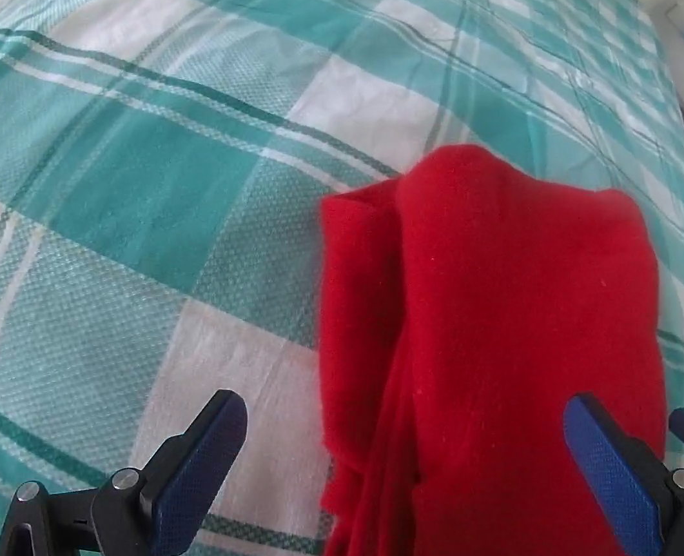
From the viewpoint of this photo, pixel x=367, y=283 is 6.1 in away.
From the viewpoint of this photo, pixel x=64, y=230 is 5.2 in away.
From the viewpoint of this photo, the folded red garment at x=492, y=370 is 5.5 in away.
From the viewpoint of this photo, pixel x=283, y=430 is 5.4 in away.
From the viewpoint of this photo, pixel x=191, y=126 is 6.6 in away.
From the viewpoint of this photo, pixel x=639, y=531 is 2.0 in away.
